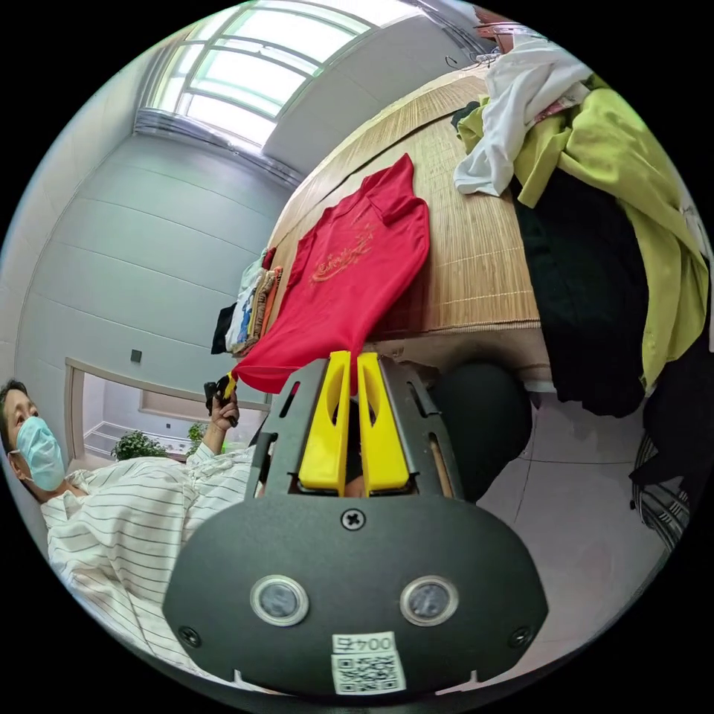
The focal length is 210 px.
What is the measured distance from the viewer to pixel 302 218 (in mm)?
1019

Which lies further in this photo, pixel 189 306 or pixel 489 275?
pixel 189 306

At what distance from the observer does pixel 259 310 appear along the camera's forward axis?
2.978 feet

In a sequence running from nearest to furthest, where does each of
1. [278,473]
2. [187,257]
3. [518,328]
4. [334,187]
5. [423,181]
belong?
[278,473] < [518,328] < [423,181] < [334,187] < [187,257]

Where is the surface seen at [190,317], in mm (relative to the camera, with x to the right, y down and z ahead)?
(-1699, -447, 1652)

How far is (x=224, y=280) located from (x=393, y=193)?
2.199 meters

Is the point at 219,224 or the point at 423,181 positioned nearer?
the point at 423,181

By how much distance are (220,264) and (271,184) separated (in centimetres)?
146.9

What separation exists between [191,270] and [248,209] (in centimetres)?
109.1

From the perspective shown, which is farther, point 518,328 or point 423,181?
point 423,181

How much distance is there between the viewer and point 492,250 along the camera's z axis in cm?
23.9

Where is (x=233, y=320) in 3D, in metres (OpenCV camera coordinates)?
(-0.685, -0.224, 1.008)

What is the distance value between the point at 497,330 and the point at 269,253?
1488 mm

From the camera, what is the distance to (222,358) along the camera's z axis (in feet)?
6.172

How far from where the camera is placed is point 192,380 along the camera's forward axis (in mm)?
1674

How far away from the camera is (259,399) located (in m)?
2.150

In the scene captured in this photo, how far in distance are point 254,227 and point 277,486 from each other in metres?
2.932

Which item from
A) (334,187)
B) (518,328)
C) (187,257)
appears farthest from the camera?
(187,257)

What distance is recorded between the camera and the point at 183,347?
1.613m

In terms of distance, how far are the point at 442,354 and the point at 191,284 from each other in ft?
7.916

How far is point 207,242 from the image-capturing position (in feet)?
5.607

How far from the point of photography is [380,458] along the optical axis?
0.066m

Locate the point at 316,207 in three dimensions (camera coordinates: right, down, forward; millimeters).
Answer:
(-220, -810, 898)
